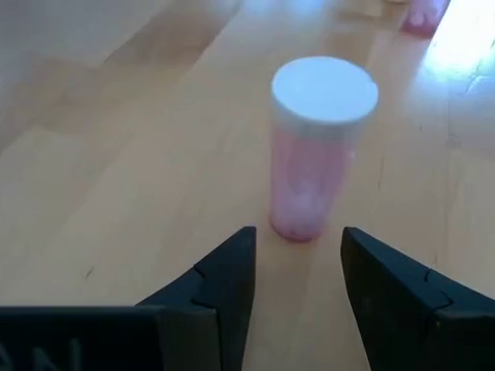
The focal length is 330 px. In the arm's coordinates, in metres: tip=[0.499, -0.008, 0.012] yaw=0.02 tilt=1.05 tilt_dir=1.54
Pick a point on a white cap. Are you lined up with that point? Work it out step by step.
White cap: at (325, 90)
Spot straight below the gripper: (294, 264)
Error right in the picture ≈ 0.000 m
Error up in the picture ≈ 0.016 m
Picture right, in the arm's axes = (cos(yaw), sin(yaw)) = (cos(0.02), sin(0.02)) = (1.000, 0.020)
Picture up, in the arm's axes = (-sin(yaw), cos(yaw)) = (-0.020, 1.000)
Move = error right × picture right + error up × picture up = 0.000 × (1.000, 0.020) + 0.016 × (-0.020, 1.000) = (0.000, 0.016) m
New position = tip + move = (0.499, -0.008) + (0.000, 0.016) = (0.499, 0.008) m
Length of the move = √(0.000² + 0.016²) = 0.016 m
Lined up (within 0.02 m)? 0.016 < 0.02, so yes
